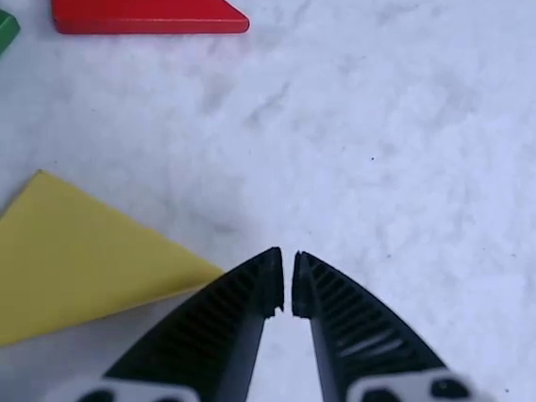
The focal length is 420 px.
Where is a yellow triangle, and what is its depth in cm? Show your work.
Pixel: (75, 252)
Endpoints: (76, 187), (112, 313)
Size in pixels = sqrt((112 - 76)**2 + (313 - 187)**2) = 131 px
Physical size ~ 4.1 cm
Distance = focal length * physical size / size in pixels = 420 * 4.1 / 131 = 13.1 cm
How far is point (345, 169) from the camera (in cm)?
17.2
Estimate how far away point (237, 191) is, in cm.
15.6
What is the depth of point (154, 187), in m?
0.148
